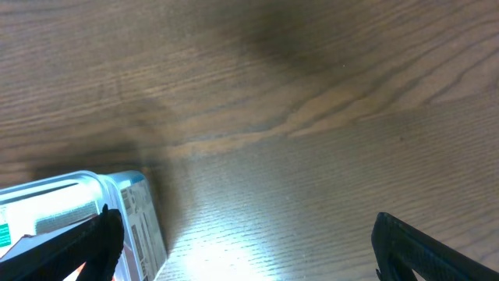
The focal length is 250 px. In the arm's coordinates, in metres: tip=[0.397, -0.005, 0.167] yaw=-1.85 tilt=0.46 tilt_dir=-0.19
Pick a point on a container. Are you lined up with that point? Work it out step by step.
Container: pixel (44, 204)
Going straight down, the gripper lands at: (255, 177)
Offset right in the picture ≈ -0.183 m
Offset up in the picture ≈ -0.018 m
Picture right, in the arm's axes = (cos(yaw), sin(yaw)) = (cos(-1.85), sin(-1.85)) = (-0.276, -0.961)
Picture up, in the arm's axes = (-sin(yaw), cos(yaw)) = (0.961, -0.276)
Move = offset right × picture right + offset up × picture up = -0.183 × (-0.276, -0.961) + (-0.018) × (0.961, -0.276) = (0.033, 0.181) m
Target = tip + move = (0.397, -0.005) + (0.033, 0.181) = (0.430, 0.176) m
Length of the move = √(0.033² + 0.181²) = 0.184 m
Lined up (within 0.02 m)? 0.184 ≥ 0.02, so no
